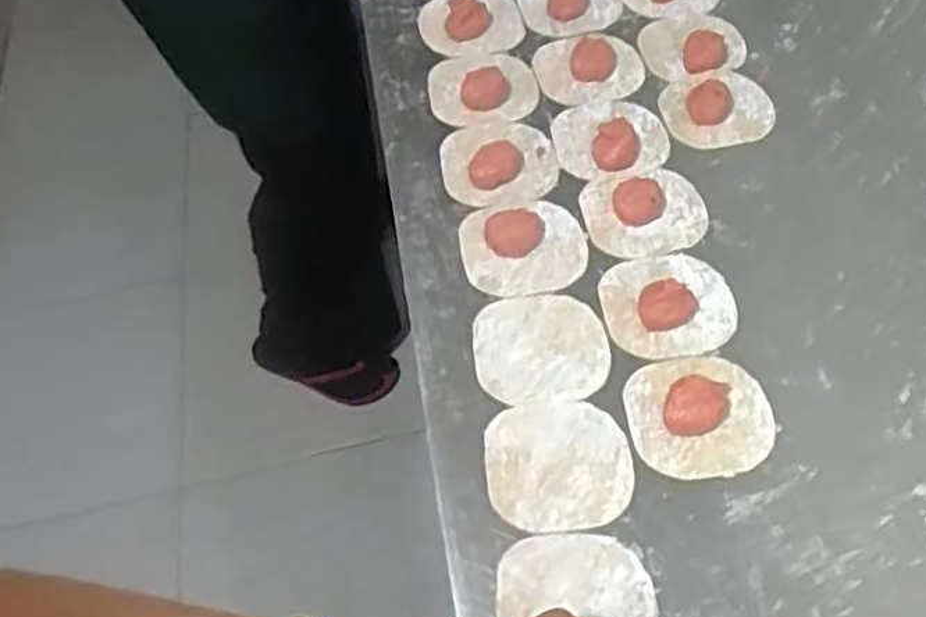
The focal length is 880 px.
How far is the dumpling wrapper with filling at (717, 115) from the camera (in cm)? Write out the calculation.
Edges: (659, 109), (775, 109)
Actual span ≈ 9.2 cm
Apparent span = 775 − 659 = 116 px
Distance = focal length × actual span / apparent span = 880 × 9.2 / 116 = 69.8 cm
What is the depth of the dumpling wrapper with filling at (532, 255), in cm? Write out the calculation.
Edges: (459, 249), (588, 249)
Actual span ≈ 9.1 cm
Apparent span = 588 − 459 = 129 px
Distance = focal length × actual span / apparent span = 880 × 9.1 / 129 = 62.1 cm
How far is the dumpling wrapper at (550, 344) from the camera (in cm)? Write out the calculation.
Edges: (472, 352), (611, 352)
Actual span ≈ 9.1 cm
Apparent span = 611 − 472 = 139 px
Distance = focal length × actual span / apparent span = 880 × 9.1 / 139 = 57.6 cm
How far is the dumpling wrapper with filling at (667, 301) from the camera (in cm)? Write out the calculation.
Edges: (599, 306), (737, 306)
Actual span ≈ 9.2 cm
Apparent span = 737 − 599 = 138 px
Distance = focal length × actual span / apparent span = 880 × 9.2 / 138 = 58.7 cm
